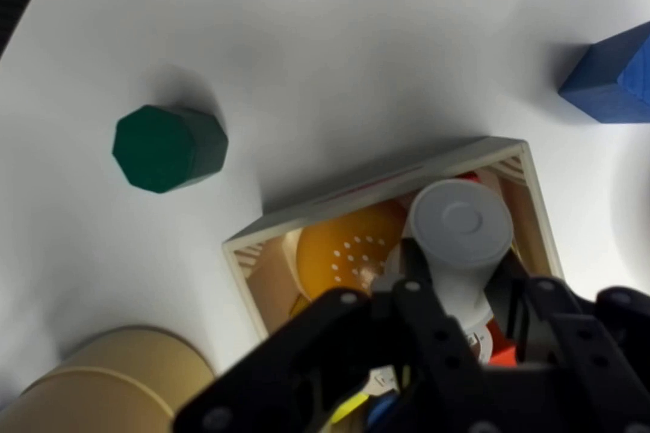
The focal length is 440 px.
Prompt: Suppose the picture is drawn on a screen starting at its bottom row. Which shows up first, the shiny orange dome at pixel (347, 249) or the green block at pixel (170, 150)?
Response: the shiny orange dome

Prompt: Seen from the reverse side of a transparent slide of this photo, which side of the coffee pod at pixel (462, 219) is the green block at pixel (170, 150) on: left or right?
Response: right

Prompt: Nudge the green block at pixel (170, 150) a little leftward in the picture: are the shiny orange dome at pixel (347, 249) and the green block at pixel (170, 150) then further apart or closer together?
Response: further apart

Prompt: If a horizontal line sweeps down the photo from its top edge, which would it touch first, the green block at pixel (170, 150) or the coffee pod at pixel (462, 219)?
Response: the green block

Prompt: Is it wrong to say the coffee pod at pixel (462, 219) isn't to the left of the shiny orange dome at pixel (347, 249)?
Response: no

